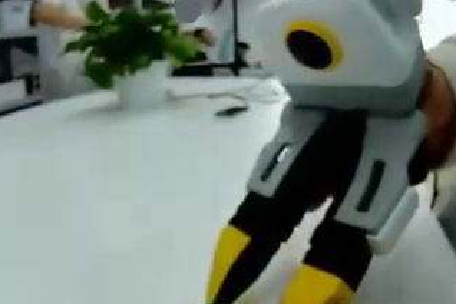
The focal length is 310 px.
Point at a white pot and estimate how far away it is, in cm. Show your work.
Position in the image: (144, 88)
Endpoints: (119, 96), (167, 80)
Span in pixels = √((167 − 119)² + (96 − 80)²) = 51 px
True span ≈ 13.8 cm
Depth = focal length × true span ÷ span in pixels = 310 × 13.8 ÷ 51 = 83.9 cm
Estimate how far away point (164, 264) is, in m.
0.20
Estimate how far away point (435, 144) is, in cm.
15.0
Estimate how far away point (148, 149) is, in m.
0.44
